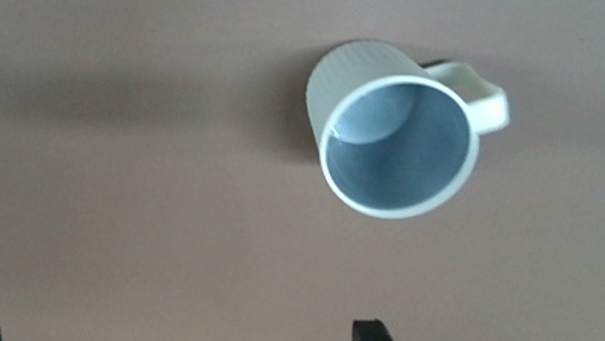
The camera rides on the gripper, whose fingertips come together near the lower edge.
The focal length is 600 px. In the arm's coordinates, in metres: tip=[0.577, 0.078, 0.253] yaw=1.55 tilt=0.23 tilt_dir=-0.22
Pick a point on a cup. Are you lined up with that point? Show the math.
Cup: at (401, 126)
Going straight down, the gripper lands at: (215, 76)
Error right in the image ≈ 0.127 m
Error up in the image ≈ -0.033 m
Image right, in the arm's axes = (cos(yaw), sin(yaw)) = (cos(1.55), sin(1.55)) = (0.021, 1.000)
Image up, in the arm's axes = (-sin(yaw), cos(yaw)) = (-1.000, 0.021)
Move = error right × image right + error up × image up = 0.127 × (0.021, 1.000) + (-0.033) × (-1.000, 0.021) = (0.036, 0.126) m
Target = tip + move = (0.577, 0.078) + (0.036, 0.126) = (0.613, 0.204) m
Length of the move = √(0.036² + 0.126²) = 0.131 m
Lined up (within 0.02 m)? 0.131 ≥ 0.02, so no
